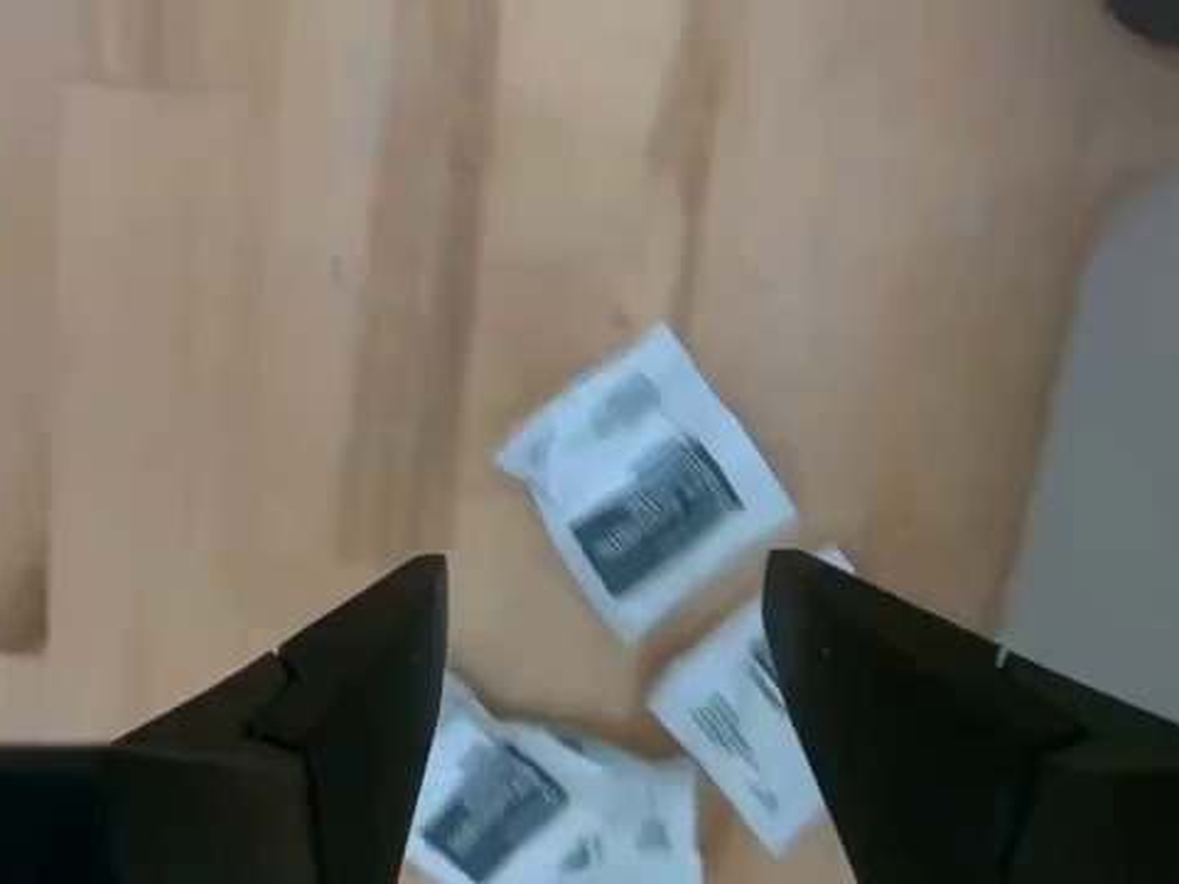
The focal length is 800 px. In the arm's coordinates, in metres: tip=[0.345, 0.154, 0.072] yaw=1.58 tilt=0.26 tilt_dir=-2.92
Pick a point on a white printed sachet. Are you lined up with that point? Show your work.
White printed sachet: at (634, 457)
Where the gripper would land: (591, 497)
Offset right in the image ≈ 0.009 m
Offset up in the image ≈ 0.008 m
Image right, in the arm's axes = (cos(yaw), sin(yaw)) = (cos(1.58), sin(1.58)) = (-0.009, 1.000)
Image up, in the arm's axes = (-sin(yaw), cos(yaw)) = (-1.000, -0.009)
Move = offset right * image right + offset up * image up = 0.009 * (-0.009, 1.000) + 0.008 * (-1.000, -0.009) = (-0.008, 0.009) m
New position = tip + move = (0.345, 0.154) + (-0.008, 0.009) = (0.337, 0.163) m
Length of the move = sqrt((-0.008)^2 + 0.009^2) = 0.012 m
Lined up (within 0.02 m)? 0.012 < 0.02, so yes
